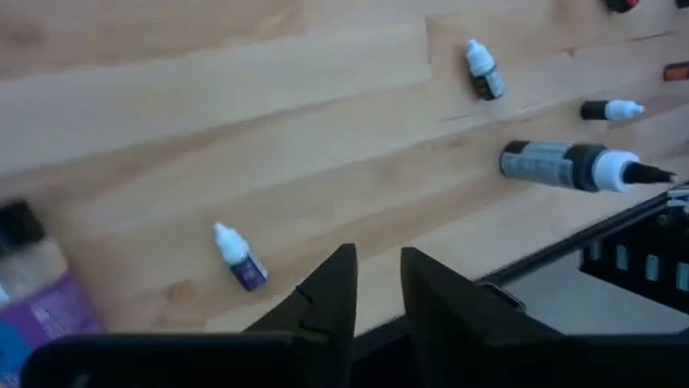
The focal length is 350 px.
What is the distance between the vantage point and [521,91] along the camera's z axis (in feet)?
1.004

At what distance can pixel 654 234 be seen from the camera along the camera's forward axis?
55.0 centimetres

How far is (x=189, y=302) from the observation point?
0.233 metres

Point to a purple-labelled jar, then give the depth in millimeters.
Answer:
(45, 315), 168 millimeters

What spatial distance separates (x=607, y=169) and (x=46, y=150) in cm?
34.0

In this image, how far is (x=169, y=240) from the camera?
22.2 centimetres

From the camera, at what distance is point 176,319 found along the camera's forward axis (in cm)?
23.2

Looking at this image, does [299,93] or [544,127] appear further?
[544,127]

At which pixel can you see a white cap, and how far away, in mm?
(613, 171), 231 mm

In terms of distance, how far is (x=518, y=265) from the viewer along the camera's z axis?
0.343 meters

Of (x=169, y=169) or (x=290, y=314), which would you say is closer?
(x=290, y=314)

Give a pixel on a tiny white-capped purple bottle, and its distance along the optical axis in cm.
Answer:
(241, 258), 22.5 cm

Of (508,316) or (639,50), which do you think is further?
(639,50)

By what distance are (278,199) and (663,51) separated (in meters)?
0.429

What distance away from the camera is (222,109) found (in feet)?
0.722

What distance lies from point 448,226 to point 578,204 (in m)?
0.165

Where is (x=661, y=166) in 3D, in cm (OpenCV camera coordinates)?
(36.9, -3.2, 40.5)

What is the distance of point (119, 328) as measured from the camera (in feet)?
0.722

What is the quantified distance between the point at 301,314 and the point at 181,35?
0.200 metres

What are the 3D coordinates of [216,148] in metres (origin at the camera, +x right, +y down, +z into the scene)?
(-0.080, -0.029, 0.223)
